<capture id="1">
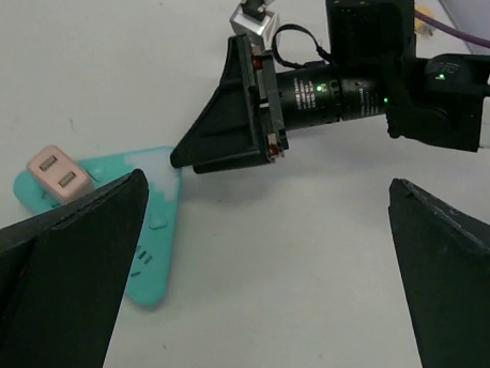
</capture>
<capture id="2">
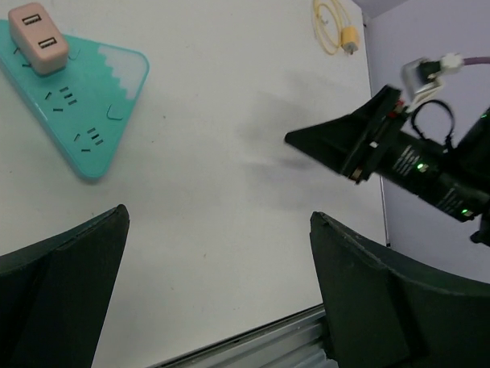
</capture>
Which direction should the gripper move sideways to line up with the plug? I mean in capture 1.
Left
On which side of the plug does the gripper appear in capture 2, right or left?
Right
